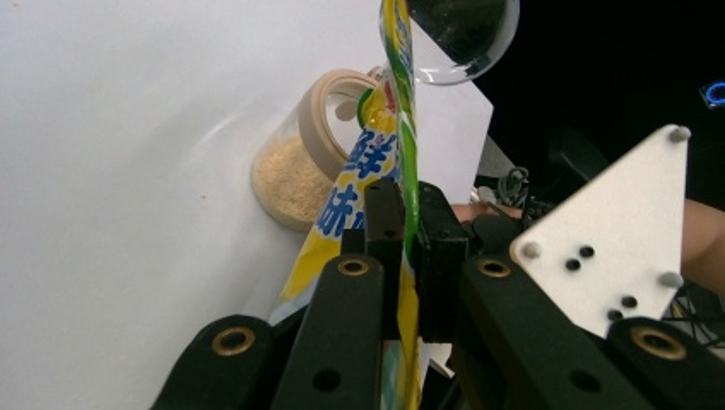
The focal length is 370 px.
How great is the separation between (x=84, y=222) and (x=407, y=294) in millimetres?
203

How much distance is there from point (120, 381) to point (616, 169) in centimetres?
24.6

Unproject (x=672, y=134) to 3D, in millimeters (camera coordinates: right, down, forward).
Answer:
(113, -26, 134)

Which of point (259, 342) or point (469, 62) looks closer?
point (259, 342)

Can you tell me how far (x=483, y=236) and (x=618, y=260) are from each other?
0.203 feet

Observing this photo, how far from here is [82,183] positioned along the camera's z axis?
0.210 metres

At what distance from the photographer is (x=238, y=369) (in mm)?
54

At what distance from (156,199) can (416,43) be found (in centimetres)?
18.9

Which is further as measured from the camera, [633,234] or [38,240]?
[38,240]

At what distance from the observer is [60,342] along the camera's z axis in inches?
7.14

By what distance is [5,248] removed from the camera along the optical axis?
0.182 metres

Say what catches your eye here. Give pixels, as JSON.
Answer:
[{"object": "pouch", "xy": [402, 128]}]

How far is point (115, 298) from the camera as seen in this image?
0.658ft

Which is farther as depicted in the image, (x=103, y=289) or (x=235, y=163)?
(x=235, y=163)

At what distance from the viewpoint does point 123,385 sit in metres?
0.190

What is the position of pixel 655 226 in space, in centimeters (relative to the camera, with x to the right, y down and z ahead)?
(10.2, 0.7, 12.8)

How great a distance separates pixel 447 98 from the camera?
1.521 feet

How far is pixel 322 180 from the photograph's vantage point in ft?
0.712
